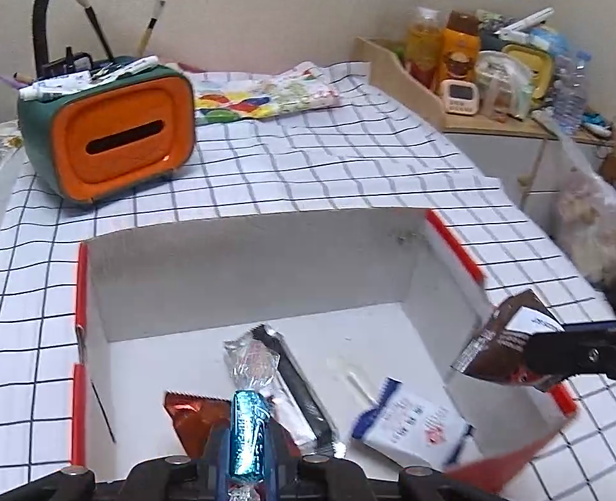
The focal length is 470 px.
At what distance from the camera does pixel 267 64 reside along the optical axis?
0.964m

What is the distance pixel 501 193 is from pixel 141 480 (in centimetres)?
69.9

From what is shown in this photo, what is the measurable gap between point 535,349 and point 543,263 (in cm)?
42.4

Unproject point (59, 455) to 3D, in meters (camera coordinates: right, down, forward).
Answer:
(-0.177, 0.144, 0.282)

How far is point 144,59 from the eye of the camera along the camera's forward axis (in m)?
0.538

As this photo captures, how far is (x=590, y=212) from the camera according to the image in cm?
90.0

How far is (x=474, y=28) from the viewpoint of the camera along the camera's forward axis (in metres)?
0.830

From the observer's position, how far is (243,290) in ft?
1.264

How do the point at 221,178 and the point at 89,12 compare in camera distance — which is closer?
the point at 89,12

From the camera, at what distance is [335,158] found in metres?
0.680

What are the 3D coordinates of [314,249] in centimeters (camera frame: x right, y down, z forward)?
(0.5, -0.1, 38.4)

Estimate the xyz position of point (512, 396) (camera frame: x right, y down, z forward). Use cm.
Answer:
(14.5, 9.5, 29.6)

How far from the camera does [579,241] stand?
935mm

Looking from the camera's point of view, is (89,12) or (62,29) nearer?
(89,12)

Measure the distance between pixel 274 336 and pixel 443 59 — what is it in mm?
729

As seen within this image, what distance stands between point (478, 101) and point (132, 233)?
76.4 cm

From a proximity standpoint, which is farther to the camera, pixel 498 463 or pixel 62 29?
pixel 62 29

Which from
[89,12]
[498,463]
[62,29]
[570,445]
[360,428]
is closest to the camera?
[498,463]

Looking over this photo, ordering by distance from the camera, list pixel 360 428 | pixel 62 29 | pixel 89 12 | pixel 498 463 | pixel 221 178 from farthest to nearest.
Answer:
pixel 62 29, pixel 221 178, pixel 89 12, pixel 360 428, pixel 498 463

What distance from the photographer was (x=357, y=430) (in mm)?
314

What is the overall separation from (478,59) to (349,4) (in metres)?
0.296

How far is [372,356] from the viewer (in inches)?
15.65

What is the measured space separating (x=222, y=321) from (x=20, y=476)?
21.1cm
